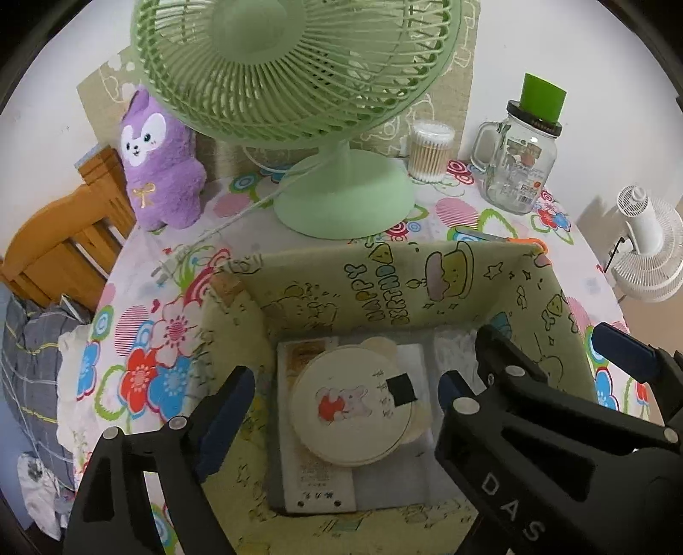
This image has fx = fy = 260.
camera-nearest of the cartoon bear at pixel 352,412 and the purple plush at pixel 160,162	the cartoon bear
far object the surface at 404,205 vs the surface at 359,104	the surface at 404,205
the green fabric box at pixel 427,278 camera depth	14.4 centimetres
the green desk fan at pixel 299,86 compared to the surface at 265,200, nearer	the green desk fan at pixel 299,86
